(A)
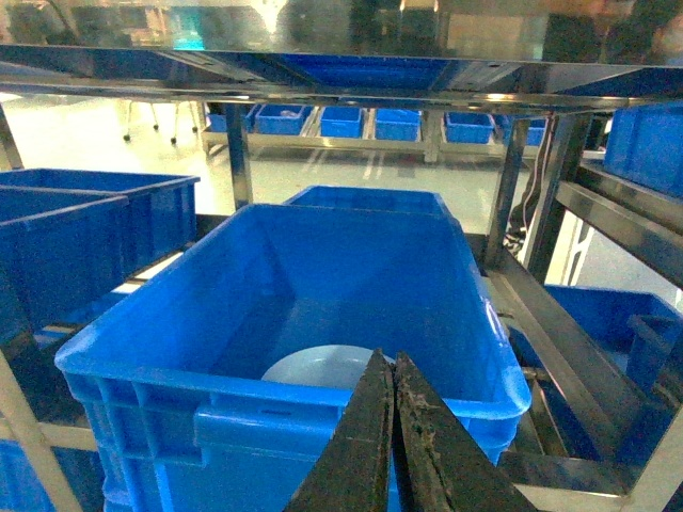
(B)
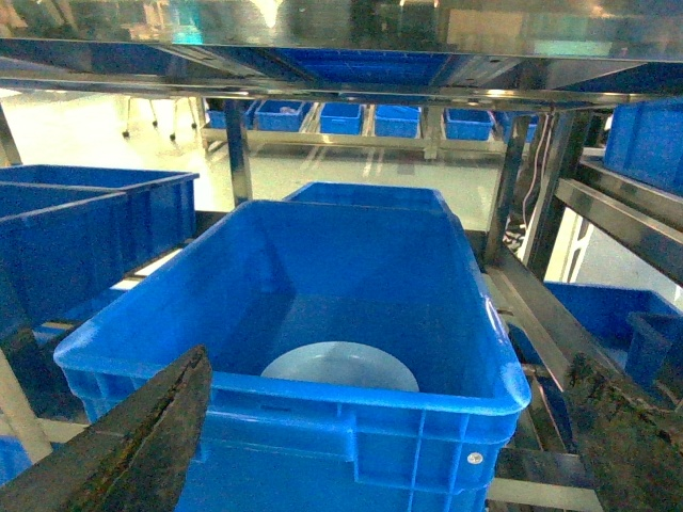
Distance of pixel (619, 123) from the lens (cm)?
84.4 centimetres

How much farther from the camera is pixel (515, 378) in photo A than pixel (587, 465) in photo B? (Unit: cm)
18.7 centimetres

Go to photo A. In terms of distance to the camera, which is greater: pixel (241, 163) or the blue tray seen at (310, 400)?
pixel (241, 163)

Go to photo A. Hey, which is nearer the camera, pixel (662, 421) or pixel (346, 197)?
pixel (662, 421)

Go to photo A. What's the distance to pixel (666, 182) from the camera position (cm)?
71.0 centimetres

